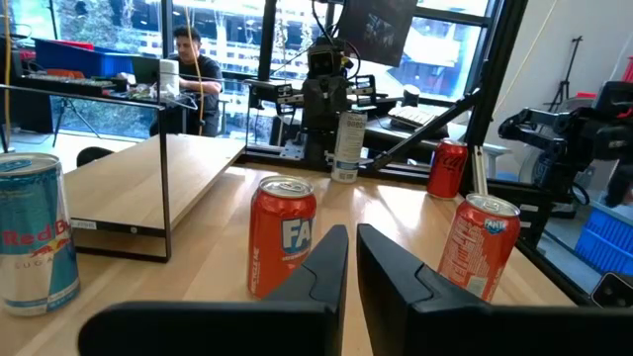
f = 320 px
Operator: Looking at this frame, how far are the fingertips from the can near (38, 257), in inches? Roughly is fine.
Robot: 11in
